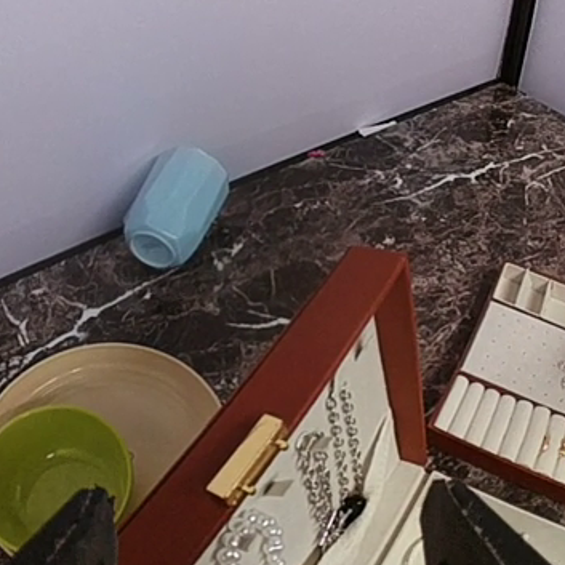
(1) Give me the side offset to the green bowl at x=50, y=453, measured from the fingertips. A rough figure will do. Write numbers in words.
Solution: Sixteen centimetres left
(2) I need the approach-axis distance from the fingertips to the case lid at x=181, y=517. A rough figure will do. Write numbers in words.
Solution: Four centimetres
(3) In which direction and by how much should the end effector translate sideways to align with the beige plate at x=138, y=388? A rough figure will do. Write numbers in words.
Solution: Ten centimetres left
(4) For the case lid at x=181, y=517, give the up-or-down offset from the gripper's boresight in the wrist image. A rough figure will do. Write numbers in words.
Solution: Six centimetres down
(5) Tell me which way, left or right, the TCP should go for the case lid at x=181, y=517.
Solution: Left
